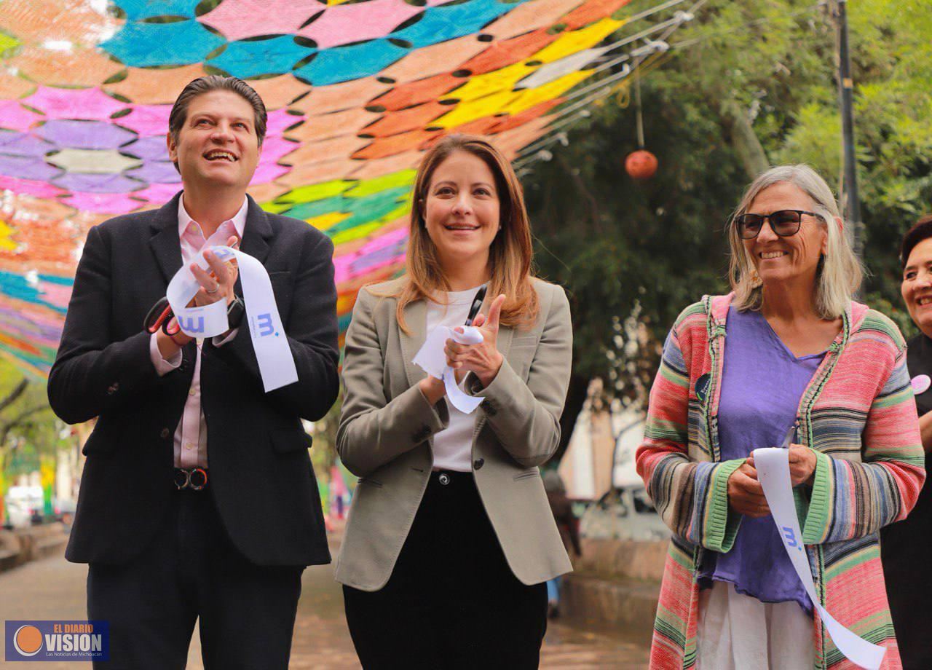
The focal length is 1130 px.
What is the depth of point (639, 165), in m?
10.578
